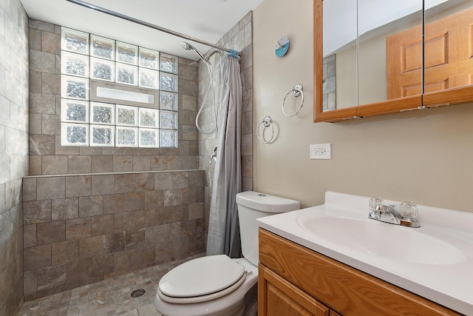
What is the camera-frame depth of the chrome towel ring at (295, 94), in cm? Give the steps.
Edge pixels: (299, 84), (288, 117)
True size across the view: about 22.5 cm
Size in pixels = sqrt((299 - 288)^2 + (117 - 84)^2) = 35 px
Focal length: about 220 px
Distance from the camera = focal length * true size / size in pixels = 220 * 22.5 / 35 = 141.4 cm
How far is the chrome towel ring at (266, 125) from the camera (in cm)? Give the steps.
Edge pixels: (267, 115), (267, 144)
True size across the view: about 21.6 cm
Size in pixels = 144 - 115 = 29 px
Distance from the camera = focal length * true size / size in pixels = 220 * 21.6 / 29 = 163.9 cm
